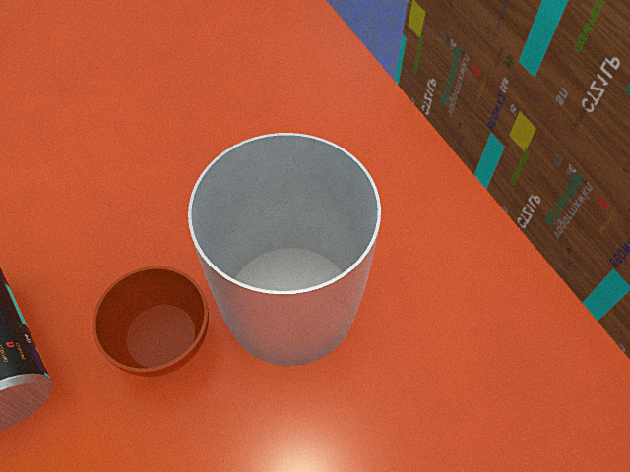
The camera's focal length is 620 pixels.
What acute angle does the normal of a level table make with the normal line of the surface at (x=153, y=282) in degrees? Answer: 74
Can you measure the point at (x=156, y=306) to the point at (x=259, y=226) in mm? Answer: 102
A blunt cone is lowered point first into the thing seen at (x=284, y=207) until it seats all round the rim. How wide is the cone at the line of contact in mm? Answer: 111
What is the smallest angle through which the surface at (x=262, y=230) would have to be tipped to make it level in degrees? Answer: 86
